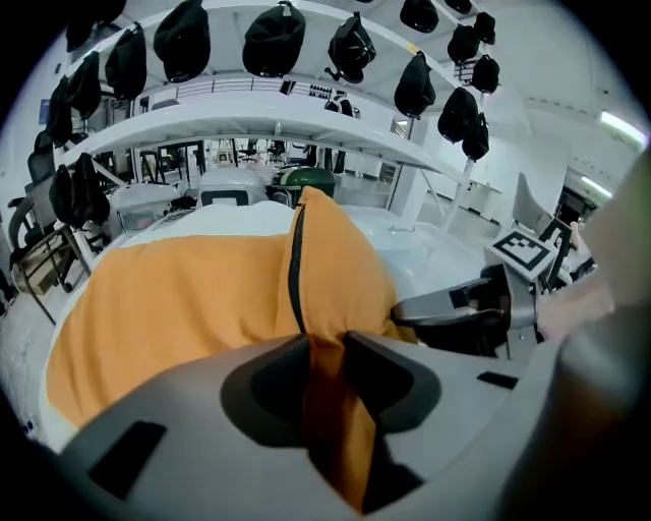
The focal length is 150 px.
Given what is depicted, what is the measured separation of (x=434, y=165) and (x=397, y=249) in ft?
1.486

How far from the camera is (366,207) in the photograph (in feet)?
4.081

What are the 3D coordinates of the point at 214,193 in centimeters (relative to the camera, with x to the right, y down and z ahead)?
(-48.8, -29.0, 55.4)

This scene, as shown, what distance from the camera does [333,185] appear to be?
789 mm

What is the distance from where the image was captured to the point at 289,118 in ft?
1.086

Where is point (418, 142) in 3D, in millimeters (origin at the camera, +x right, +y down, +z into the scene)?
(717, -913, 919)

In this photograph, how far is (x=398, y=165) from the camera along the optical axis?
3.560 feet

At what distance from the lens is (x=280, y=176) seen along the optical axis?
2.399ft

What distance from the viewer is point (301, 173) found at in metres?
0.679

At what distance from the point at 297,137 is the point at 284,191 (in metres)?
0.406

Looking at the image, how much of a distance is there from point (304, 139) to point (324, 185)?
368 millimetres

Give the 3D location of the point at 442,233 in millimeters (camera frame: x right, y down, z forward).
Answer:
(746, -171, 841)

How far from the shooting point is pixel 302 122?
35.0cm

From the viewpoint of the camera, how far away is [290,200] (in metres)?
0.703

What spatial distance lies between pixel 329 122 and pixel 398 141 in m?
0.269

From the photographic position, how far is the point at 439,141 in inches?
35.03
